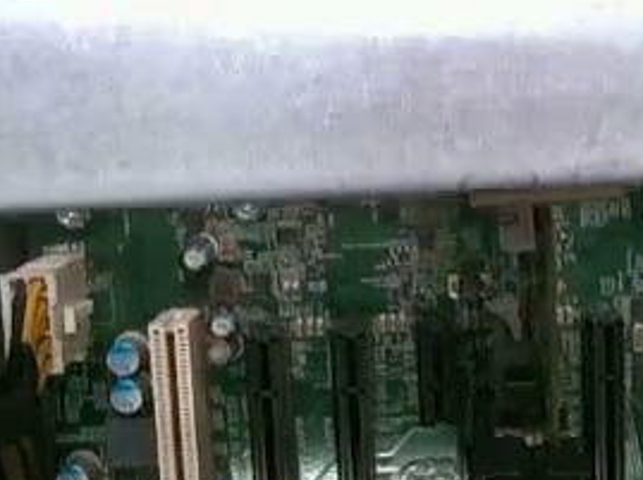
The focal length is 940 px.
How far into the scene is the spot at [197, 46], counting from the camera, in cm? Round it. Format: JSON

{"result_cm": 8}

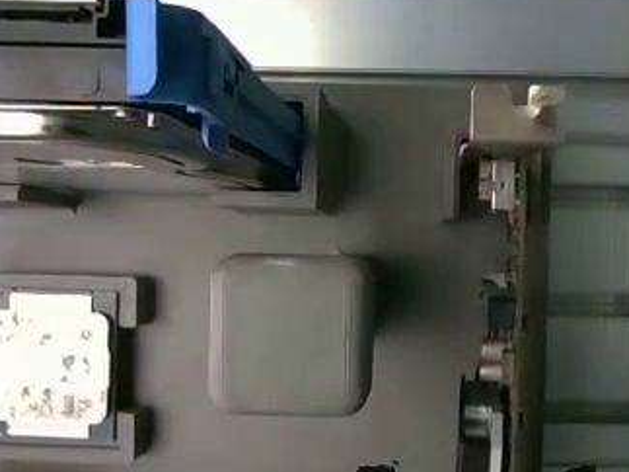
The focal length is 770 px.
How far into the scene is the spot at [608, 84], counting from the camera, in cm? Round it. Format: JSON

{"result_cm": 27}

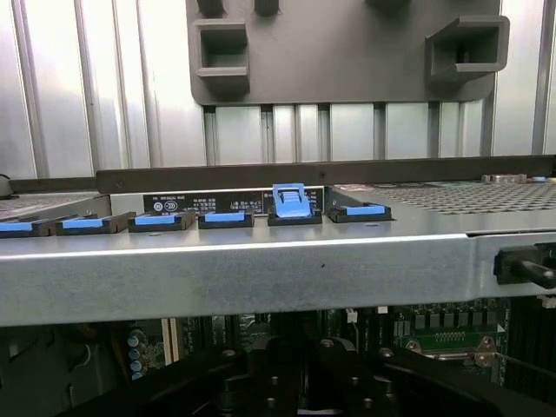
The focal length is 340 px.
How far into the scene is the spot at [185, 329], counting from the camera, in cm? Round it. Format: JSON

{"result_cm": 24}

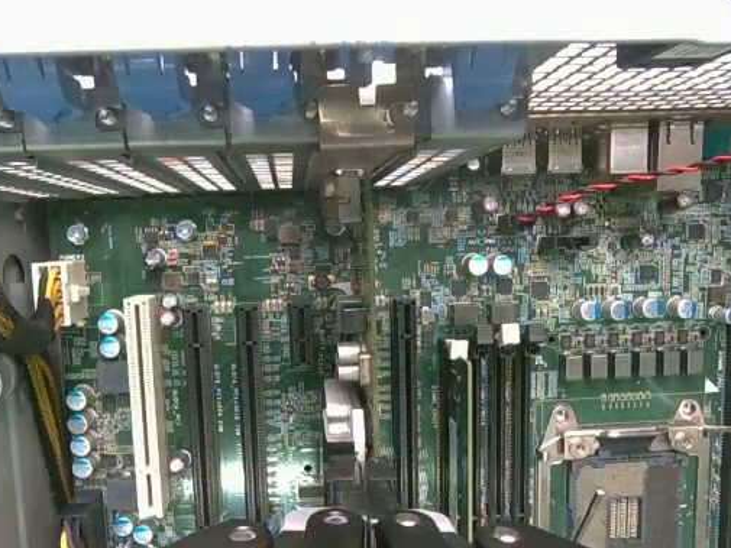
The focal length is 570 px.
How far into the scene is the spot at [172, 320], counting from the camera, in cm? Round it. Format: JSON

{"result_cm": 21}

